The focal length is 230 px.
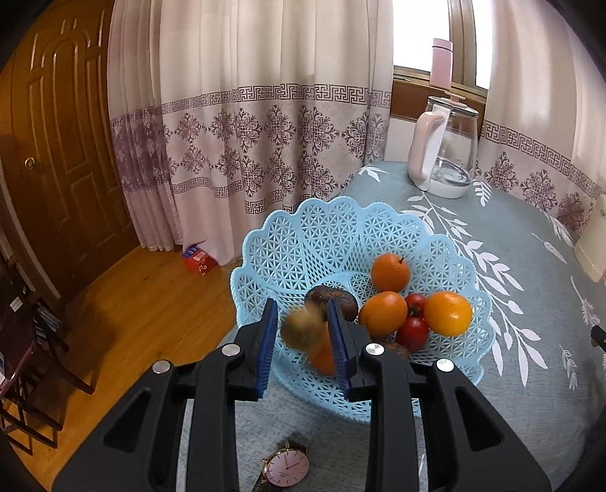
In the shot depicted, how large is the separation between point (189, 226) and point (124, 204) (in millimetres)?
644

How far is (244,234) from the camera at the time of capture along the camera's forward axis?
1076 millimetres

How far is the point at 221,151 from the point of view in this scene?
32.67 inches

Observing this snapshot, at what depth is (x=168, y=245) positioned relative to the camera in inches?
51.73

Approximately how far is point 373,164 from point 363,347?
513 millimetres

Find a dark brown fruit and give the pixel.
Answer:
[333, 299]

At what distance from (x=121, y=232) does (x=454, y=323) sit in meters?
1.78

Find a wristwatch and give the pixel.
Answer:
(286,467)

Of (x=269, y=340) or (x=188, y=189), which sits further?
(x=188, y=189)

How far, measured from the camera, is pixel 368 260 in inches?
9.64

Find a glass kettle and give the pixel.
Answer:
(443, 151)

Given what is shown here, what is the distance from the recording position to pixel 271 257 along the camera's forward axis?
0.20 m

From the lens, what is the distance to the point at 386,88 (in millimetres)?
488

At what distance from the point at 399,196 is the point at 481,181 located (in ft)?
1.07

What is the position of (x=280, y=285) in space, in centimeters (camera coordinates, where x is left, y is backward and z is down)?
(1.8, -19.9, 3.3)

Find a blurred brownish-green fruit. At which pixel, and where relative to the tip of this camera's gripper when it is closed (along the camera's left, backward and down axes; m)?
[301, 329], offset (-0.001, -0.016, 0.019)

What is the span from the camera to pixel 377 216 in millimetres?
246

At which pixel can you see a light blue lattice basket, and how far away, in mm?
(330, 227), 244 mm

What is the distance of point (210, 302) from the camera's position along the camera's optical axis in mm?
1071

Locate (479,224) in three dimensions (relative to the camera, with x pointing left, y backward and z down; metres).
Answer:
(-0.310, -0.316, -0.041)

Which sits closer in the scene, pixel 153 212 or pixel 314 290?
pixel 314 290

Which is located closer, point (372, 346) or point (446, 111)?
point (372, 346)
